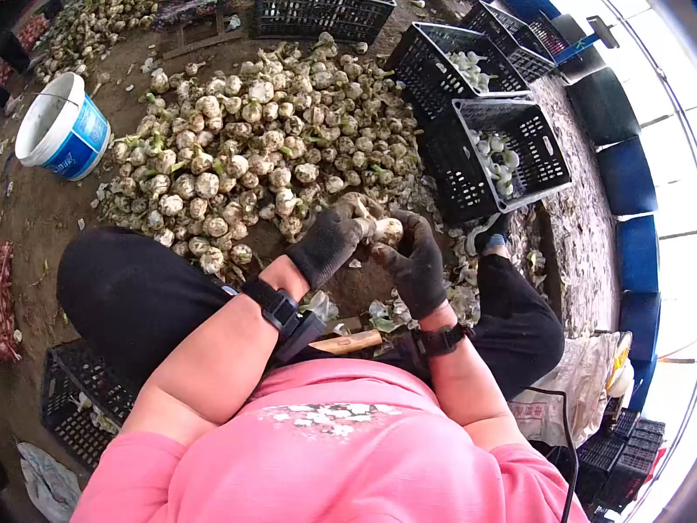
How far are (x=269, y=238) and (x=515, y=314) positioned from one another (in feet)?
1.813

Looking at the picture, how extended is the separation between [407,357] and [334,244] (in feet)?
0.657

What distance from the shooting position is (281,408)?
0.195 metres

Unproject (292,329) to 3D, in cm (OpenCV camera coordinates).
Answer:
(-6.2, 7.6, 28.9)

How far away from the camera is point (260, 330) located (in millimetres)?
253

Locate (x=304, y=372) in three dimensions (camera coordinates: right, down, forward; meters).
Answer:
(-0.052, 0.130, 0.294)

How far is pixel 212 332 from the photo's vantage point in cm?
22.9

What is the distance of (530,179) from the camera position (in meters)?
0.756

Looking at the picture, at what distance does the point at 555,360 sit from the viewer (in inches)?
15.38

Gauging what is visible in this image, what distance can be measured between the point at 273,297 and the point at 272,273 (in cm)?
2.6

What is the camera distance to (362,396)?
24.8 cm

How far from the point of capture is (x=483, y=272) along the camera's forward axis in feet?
2.189

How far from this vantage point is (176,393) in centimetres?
19.8

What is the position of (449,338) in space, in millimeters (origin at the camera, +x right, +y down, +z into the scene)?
(131, 98, 319)

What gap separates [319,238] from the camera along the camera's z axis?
0.931 ft
